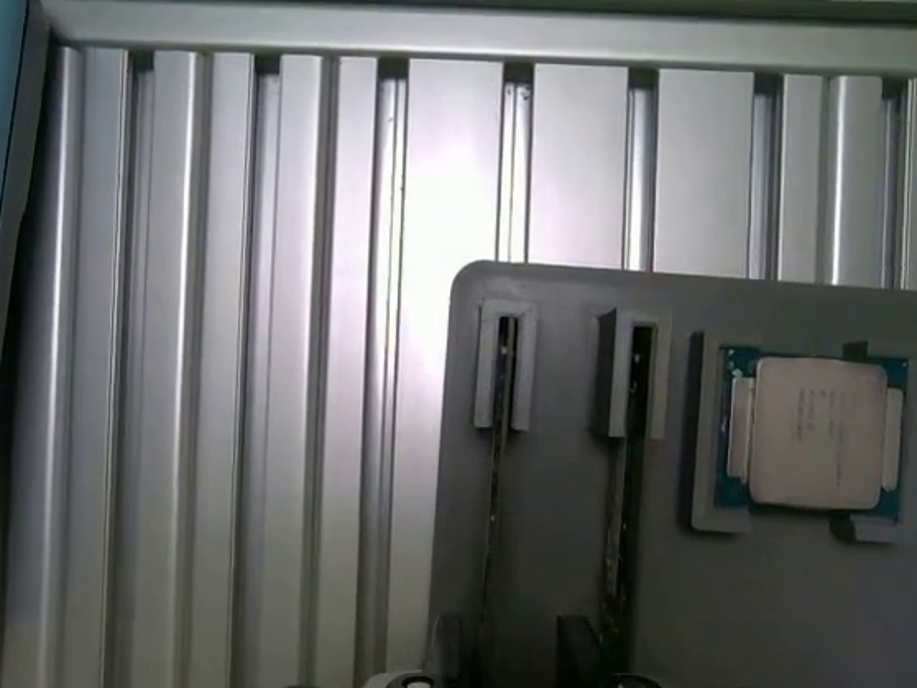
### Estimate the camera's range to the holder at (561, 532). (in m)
0.193

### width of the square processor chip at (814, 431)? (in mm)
38

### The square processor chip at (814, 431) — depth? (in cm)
18.0

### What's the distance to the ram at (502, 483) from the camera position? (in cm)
19.3

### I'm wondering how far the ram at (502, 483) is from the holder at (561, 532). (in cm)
2.3

